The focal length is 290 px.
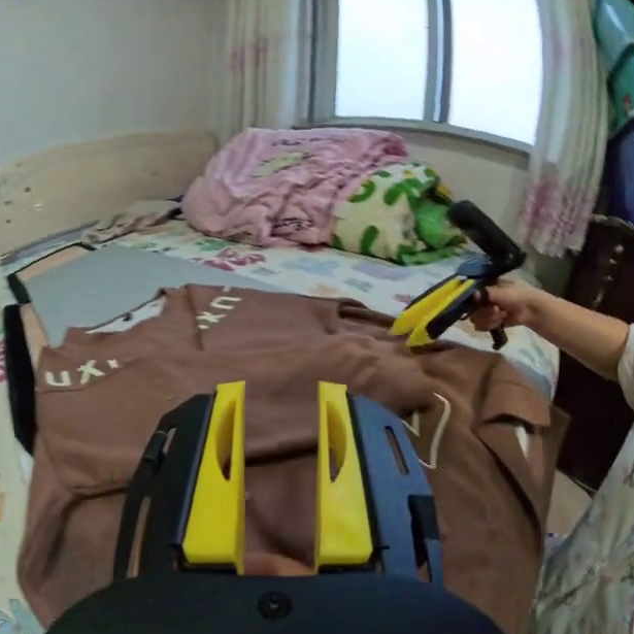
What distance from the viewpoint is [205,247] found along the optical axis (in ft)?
4.05

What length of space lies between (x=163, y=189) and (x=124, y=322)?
226.1 centimetres

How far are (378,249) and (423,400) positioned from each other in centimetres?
86.8

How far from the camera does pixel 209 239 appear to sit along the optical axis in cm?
137.2

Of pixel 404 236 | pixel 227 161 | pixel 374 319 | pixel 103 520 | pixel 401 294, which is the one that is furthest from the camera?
pixel 227 161

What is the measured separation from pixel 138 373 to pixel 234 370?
0.18 m

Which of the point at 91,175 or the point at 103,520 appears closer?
the point at 103,520

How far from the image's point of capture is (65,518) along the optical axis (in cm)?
19.9

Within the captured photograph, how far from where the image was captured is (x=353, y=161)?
4.501 ft

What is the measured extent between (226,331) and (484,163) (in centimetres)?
184.2

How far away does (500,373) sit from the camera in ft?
1.64

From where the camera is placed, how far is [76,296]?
31.16 inches

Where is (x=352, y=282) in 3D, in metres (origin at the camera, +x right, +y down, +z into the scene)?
(0.112, -0.110, 0.933)

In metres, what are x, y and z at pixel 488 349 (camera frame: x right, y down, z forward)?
(0.437, 0.065, 0.671)

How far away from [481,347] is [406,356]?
0.26m

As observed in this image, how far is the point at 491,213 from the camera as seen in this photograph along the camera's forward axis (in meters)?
1.59

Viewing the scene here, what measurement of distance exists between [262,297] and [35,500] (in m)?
0.64

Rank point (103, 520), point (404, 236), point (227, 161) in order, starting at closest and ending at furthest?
point (103, 520), point (404, 236), point (227, 161)

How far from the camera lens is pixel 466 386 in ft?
1.62

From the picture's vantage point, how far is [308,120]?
89.67 inches

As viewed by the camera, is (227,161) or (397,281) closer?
(397,281)

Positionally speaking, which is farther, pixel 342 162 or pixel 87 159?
pixel 87 159

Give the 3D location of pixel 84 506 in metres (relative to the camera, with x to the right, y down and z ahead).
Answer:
(-0.282, 0.217, 0.222)
